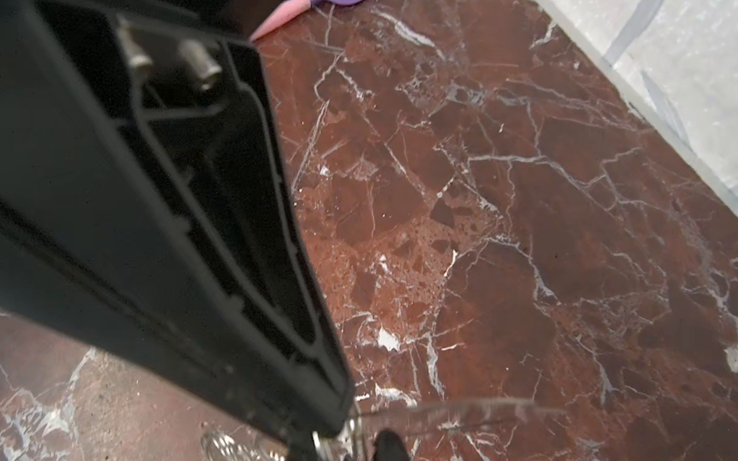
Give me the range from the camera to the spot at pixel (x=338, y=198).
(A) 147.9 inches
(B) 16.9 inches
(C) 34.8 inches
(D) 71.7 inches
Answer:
B
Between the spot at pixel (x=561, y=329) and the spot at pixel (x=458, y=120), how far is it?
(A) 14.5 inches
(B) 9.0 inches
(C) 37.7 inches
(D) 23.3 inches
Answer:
B
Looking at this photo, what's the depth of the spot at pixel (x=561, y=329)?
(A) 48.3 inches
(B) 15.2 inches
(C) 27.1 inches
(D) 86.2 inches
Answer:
B
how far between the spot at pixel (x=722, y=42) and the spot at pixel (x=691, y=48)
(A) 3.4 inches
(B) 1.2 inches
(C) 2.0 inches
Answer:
B
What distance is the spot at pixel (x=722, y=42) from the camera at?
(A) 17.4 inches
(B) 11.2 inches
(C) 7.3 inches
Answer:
A
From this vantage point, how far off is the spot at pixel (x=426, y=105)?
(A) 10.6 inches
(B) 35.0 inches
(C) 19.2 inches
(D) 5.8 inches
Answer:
C
